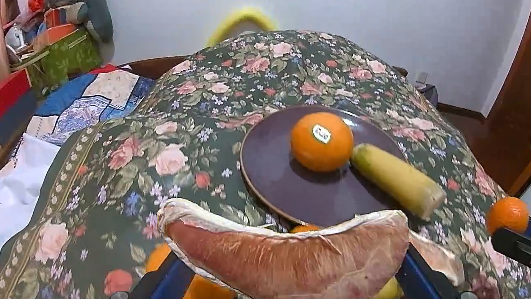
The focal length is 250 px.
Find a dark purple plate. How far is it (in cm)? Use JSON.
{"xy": [305, 196], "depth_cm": 24.4}
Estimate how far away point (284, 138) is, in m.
0.302
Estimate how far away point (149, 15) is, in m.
1.064
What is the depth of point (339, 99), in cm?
45.7
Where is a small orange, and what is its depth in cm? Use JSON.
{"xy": [320, 139], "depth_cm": 23.6}
